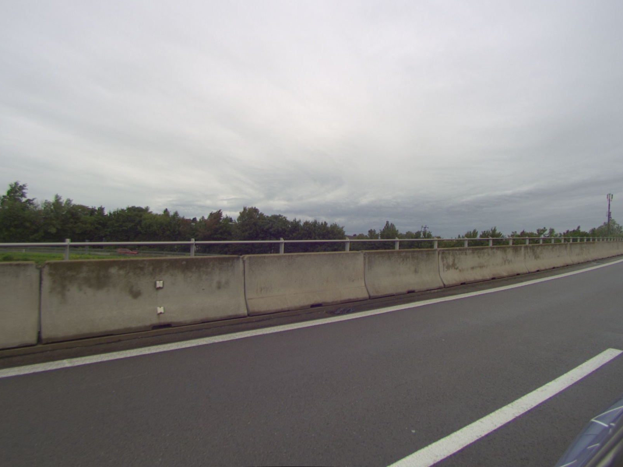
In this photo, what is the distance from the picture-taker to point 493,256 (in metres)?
12.7

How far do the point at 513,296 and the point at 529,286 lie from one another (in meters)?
2.31

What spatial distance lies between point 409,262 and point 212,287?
17.2ft

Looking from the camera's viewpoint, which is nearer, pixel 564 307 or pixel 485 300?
pixel 564 307

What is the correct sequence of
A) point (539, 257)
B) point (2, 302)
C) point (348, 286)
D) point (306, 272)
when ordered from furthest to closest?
1. point (539, 257)
2. point (348, 286)
3. point (306, 272)
4. point (2, 302)

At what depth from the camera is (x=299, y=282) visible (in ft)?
24.5

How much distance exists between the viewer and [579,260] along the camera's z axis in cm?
1894

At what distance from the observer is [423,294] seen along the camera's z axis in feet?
31.6

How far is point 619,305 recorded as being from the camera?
327 inches

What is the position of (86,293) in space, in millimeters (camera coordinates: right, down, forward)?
(-3116, 796, 5212)

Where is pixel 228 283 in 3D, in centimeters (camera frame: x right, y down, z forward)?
(-142, 83, 654)

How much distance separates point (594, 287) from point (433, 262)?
4704 millimetres

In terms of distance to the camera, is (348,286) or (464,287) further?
(464,287)

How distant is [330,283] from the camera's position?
7957 millimetres

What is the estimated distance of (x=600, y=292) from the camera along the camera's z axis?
10.0m

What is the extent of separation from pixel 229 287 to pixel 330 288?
7.42 ft

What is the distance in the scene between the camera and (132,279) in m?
5.60

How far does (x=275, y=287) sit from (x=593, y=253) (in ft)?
70.8

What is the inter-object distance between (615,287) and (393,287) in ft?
22.4

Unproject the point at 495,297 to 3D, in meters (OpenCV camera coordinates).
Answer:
(4.20, 1.42, 9.11)

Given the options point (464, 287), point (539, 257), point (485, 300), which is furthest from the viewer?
point (539, 257)

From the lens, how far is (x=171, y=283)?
5939mm

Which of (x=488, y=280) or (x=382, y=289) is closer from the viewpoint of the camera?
(x=382, y=289)
